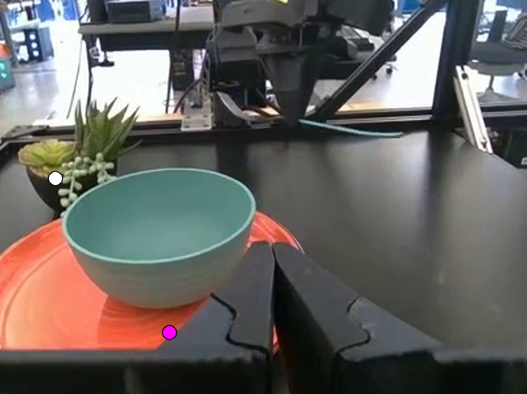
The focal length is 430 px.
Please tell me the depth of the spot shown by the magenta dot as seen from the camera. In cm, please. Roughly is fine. 31
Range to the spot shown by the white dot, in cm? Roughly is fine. 44
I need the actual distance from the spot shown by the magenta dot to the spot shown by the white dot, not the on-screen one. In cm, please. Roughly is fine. 23
